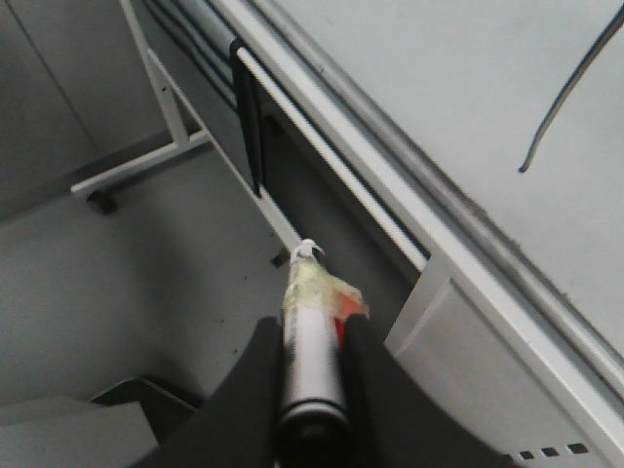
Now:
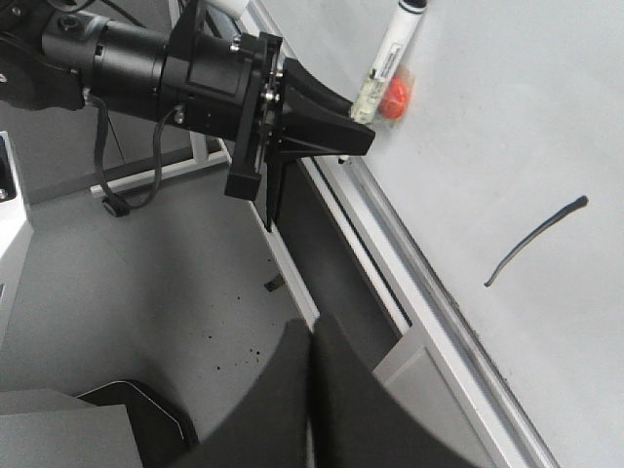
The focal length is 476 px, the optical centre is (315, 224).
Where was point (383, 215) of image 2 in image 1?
[374, 123]
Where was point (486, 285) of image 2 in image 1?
[520, 171]
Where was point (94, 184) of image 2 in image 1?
[73, 184]
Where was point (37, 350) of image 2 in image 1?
[44, 363]
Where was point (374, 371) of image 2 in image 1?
[396, 323]
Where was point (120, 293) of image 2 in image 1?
[121, 292]
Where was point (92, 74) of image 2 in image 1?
moved
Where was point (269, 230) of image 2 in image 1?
[259, 195]
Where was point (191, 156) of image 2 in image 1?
[171, 140]
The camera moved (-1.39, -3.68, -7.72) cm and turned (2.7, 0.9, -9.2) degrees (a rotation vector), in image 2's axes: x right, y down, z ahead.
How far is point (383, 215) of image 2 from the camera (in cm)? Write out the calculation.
In image 1: (374, 123)
Lens distortion: small
Corrected for the turn = (374, 123) rotated by (-2.7, -0.9, 9.2) degrees = (379, 156)
Shift in y = 156 − 215 = -59 px
Pixels from centre = 156 − 224 = -68 px
Depth = (focal length × move down − pixels from centre × move ahead) / shift = (476 × (-3.68) − (-68) × (-7.72)) / (-59) = (-1751.68 − 524.96) / (-59) = -2276.64 / (-59) = 38.6 cm
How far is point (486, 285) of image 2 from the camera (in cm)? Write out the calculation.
In image 1: (520, 171)
Lens distortion: small
Corrected for the turn = (520, 171) rotated by (-2.7, -0.9, 9.2) degrees = (515, 226)
Shift in y = 226 − 285 = -59 px
Pixels from centre = 226 − 224 = 2 px
Depth = (focal length × move down − pixels from centre × move ahead) / shift = (476 × (-3.68) − 2 × (-7.72)) / (-59) = (-1751.68 − (-15.44)) / (-59) = -1736.24 / (-59) = 29.4 cm
